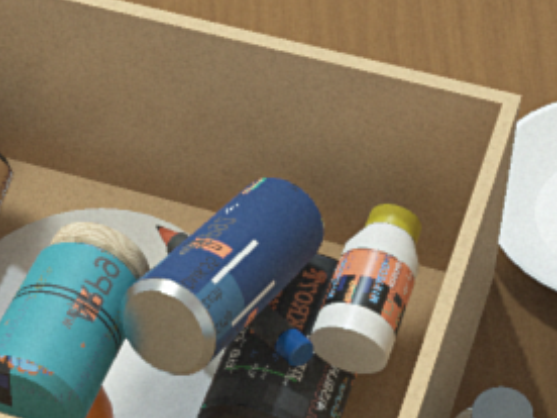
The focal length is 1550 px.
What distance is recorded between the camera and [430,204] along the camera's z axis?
892mm

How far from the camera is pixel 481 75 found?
40.75 inches

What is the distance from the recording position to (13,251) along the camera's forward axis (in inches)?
37.12

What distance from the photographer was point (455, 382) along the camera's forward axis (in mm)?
861

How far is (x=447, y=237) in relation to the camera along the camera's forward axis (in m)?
0.912

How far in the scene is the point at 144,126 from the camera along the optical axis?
92.4cm

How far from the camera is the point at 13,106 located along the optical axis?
953mm
